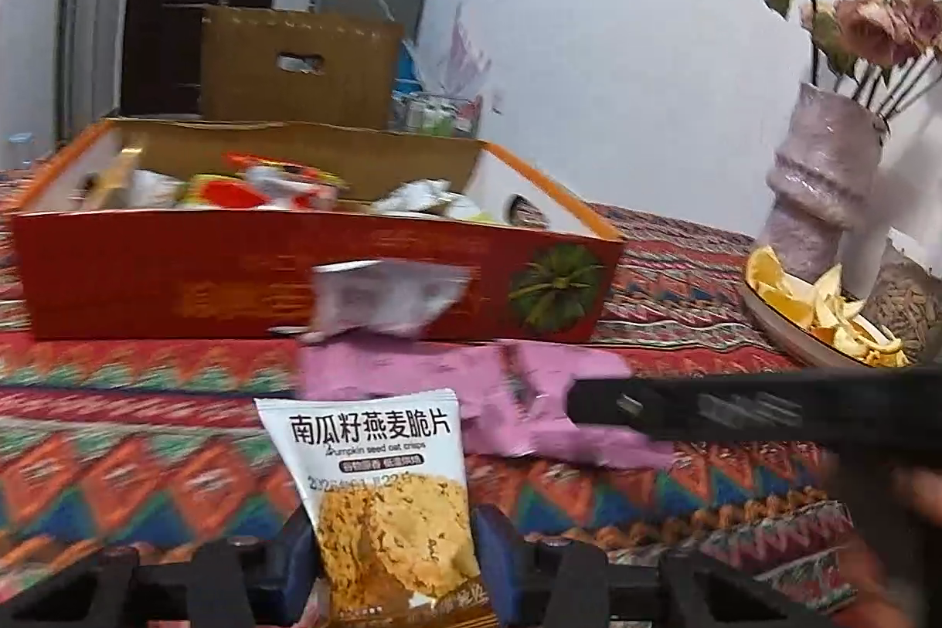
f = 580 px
(1) distance from the orange cardboard box located at (160, 282) to the brown carton located at (299, 69)?
[A] 2.021 meters
[B] 0.927 meters
[C] 4.405 meters
Solution: [B] 0.927 meters
(2) Whats the length of the silver packet
[A] 0.009 meters
[B] 0.064 meters
[C] 0.018 meters
[D] 0.034 meters
Solution: [B] 0.064 meters
(3) Is the orange cardboard box nearer to the camera than the brown carton, or the other way round?
[A] the brown carton
[B] the orange cardboard box
Solution: [B] the orange cardboard box
(4) Work out how far the silver packet is from the camera's viewpoint.
[A] 0.134 meters
[B] 0.813 meters
[C] 0.446 meters
[D] 0.244 meters
Solution: [D] 0.244 meters
